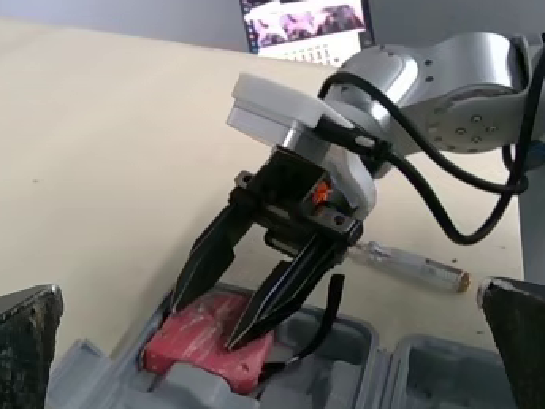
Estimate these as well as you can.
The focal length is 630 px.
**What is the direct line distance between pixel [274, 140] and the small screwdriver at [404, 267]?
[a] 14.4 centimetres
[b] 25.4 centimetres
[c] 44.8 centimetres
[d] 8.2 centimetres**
a

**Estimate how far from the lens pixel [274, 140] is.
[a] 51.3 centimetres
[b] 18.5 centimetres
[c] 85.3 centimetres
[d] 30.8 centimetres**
d

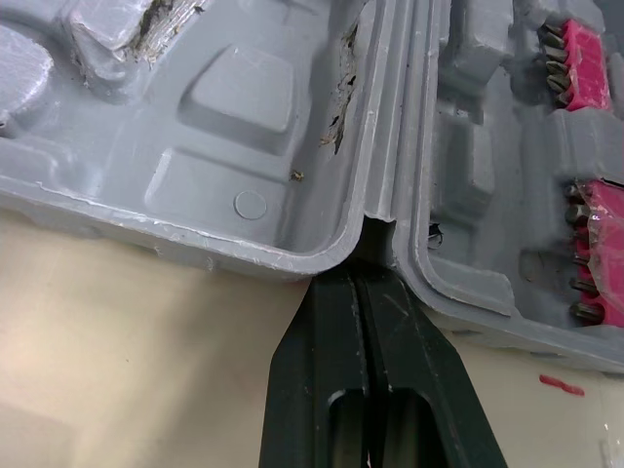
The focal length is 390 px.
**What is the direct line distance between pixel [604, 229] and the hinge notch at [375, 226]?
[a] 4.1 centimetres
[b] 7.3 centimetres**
b

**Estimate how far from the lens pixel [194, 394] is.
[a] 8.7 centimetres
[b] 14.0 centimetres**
a

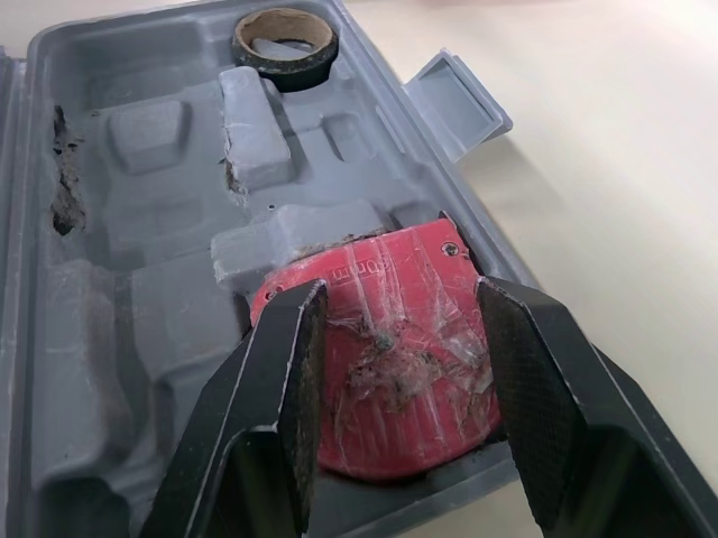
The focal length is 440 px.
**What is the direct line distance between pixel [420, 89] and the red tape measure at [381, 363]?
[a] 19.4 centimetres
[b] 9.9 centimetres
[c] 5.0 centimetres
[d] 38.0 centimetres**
b

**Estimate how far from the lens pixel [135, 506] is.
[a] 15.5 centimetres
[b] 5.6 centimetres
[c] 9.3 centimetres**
c

